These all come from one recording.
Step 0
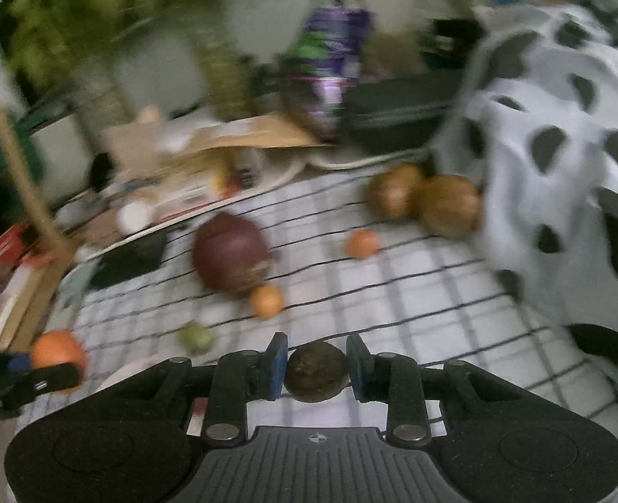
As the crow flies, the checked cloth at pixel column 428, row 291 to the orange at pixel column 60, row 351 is 291 mm.
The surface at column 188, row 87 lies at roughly 903 mm from the camera.
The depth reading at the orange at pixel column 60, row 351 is 176 mm.
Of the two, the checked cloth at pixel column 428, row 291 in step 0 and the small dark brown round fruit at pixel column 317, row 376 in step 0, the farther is the checked cloth.
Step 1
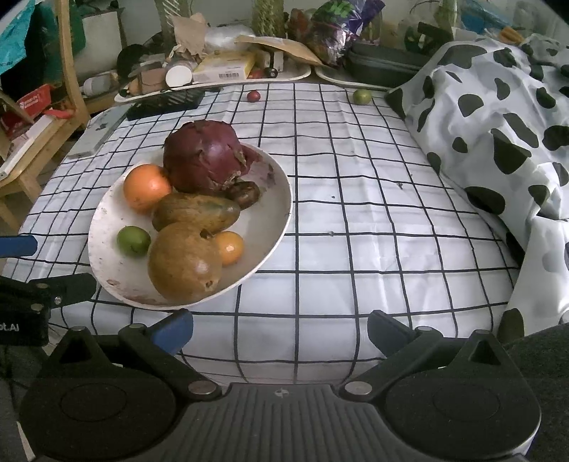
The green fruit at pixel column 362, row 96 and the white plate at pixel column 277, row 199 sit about 280 mm from each other.
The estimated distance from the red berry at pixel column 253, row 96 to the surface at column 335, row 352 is 395 mm.
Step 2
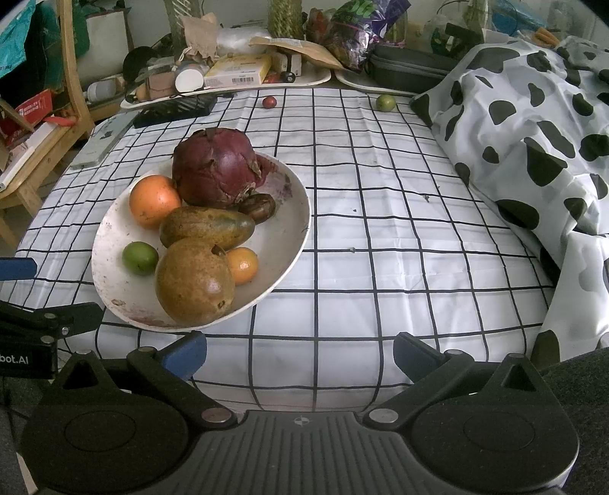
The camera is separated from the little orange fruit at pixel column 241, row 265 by 206 mm.
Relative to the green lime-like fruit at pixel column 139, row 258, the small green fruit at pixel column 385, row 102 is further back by 162 mm.
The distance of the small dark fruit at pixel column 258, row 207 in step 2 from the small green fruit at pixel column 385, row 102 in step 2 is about 294 mm.
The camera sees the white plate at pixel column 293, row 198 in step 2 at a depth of 249 mm.
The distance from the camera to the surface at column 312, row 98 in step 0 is 396 mm.
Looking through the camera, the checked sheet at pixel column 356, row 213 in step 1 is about 256 mm away.
